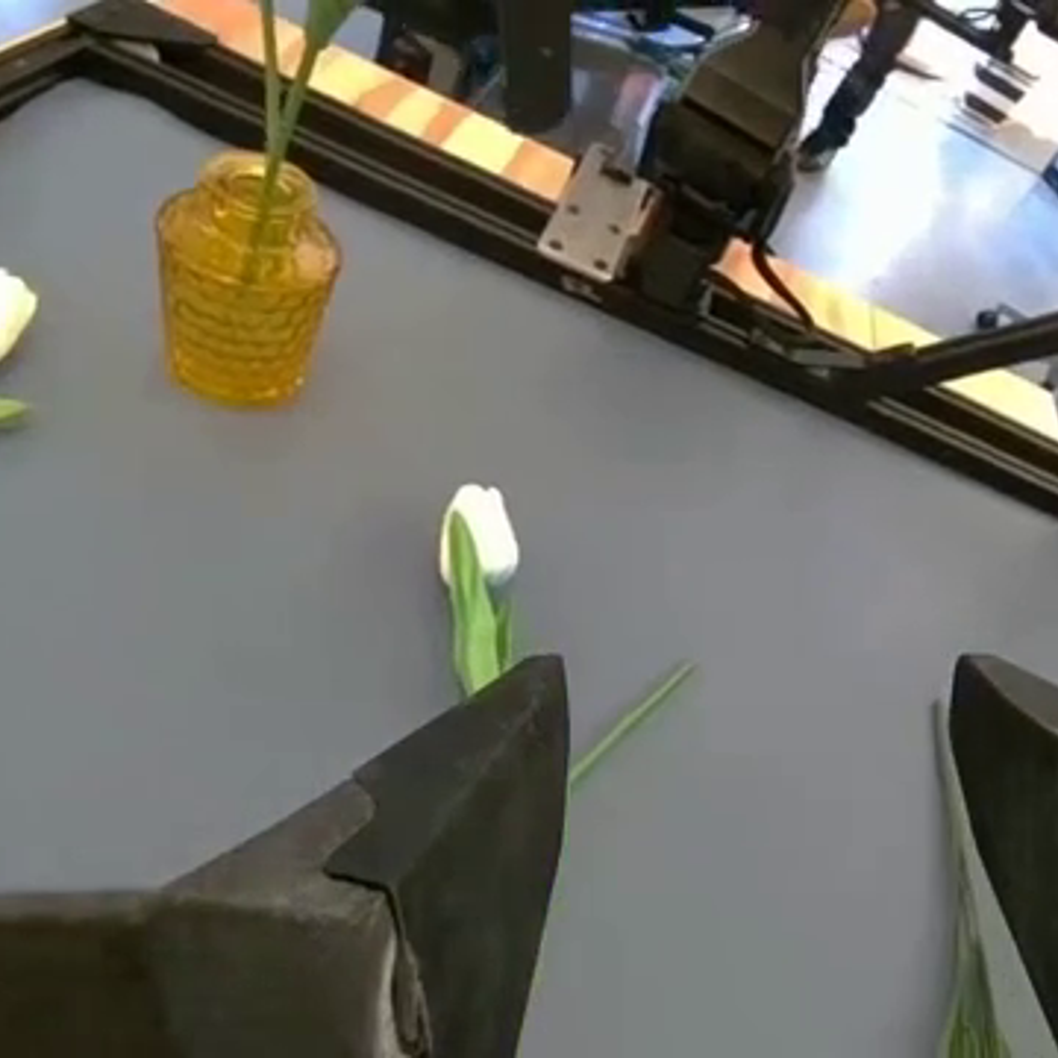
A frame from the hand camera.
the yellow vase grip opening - 6.9 cm.
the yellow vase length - 10.7 cm.
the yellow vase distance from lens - 39.0 cm.
